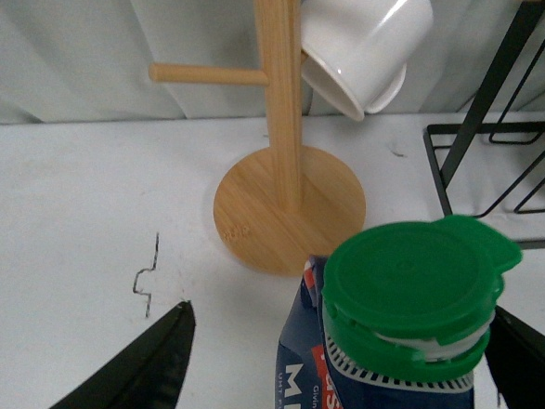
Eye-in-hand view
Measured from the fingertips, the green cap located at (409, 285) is 4 centimeters away.
